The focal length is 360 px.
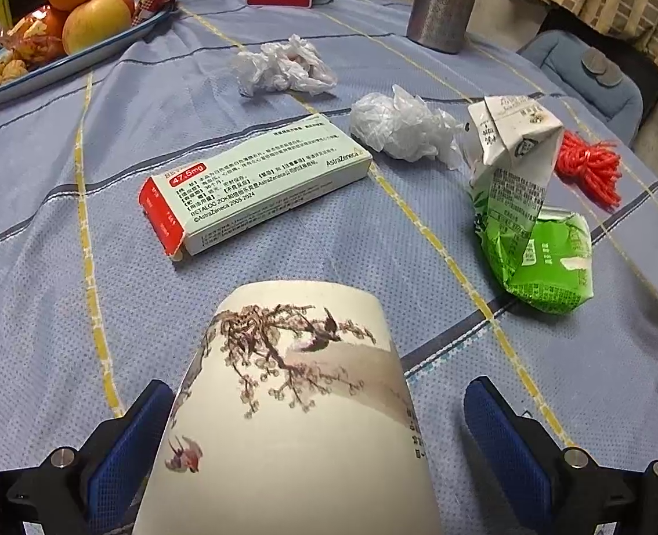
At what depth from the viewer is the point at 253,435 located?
0.07m

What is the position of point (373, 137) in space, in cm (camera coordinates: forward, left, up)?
(19.3, -2.6, 7.4)

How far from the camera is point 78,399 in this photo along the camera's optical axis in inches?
4.04

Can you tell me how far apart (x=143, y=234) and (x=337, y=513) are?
144 millimetres

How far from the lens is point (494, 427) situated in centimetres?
8.8

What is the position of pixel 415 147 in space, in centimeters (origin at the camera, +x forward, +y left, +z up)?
(19.0, -4.9, 6.8)

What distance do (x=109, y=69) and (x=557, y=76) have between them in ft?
3.66

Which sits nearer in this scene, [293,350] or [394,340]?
[293,350]

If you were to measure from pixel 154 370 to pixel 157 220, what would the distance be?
0.214 ft

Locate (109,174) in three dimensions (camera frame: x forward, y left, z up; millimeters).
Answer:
(172, 124, 54)

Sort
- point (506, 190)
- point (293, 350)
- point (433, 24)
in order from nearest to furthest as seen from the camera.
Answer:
1. point (293, 350)
2. point (506, 190)
3. point (433, 24)

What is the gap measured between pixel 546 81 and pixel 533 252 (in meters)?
0.37

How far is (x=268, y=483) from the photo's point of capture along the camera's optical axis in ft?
0.19

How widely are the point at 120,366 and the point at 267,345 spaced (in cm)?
7.4

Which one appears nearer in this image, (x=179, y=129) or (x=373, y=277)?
(x=373, y=277)

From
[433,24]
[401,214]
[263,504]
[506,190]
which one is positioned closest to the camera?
[263,504]

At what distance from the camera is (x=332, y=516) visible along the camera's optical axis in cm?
5.5

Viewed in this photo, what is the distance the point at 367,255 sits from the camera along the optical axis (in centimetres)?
16.1

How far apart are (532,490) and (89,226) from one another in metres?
0.20

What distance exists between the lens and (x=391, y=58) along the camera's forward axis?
319 mm

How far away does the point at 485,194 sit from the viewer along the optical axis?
14.8 cm

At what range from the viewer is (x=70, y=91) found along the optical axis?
23.4 cm

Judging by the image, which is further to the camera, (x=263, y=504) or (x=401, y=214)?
(x=401, y=214)
